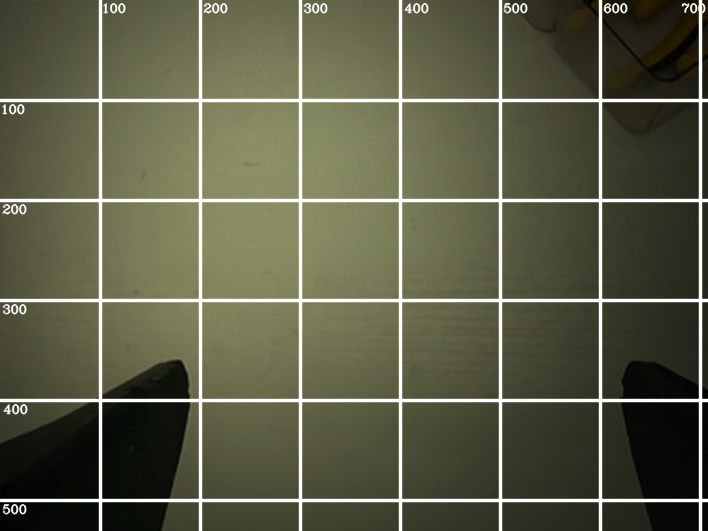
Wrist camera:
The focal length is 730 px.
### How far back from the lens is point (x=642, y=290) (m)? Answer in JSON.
{"answer_m": 0.355}

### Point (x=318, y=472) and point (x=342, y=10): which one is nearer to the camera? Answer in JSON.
{"answer": "point (x=318, y=472)"}

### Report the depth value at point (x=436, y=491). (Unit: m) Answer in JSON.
{"answer_m": 0.350}

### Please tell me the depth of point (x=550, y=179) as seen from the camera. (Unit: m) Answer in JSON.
{"answer_m": 0.377}

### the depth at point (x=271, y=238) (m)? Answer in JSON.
{"answer_m": 0.394}

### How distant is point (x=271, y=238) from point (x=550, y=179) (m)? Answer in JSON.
{"answer_m": 0.151}

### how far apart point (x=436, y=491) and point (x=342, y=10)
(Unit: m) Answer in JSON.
{"answer_m": 0.272}

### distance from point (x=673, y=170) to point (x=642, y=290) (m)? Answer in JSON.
{"answer_m": 0.067}

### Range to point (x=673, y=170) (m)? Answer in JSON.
{"answer_m": 0.367}

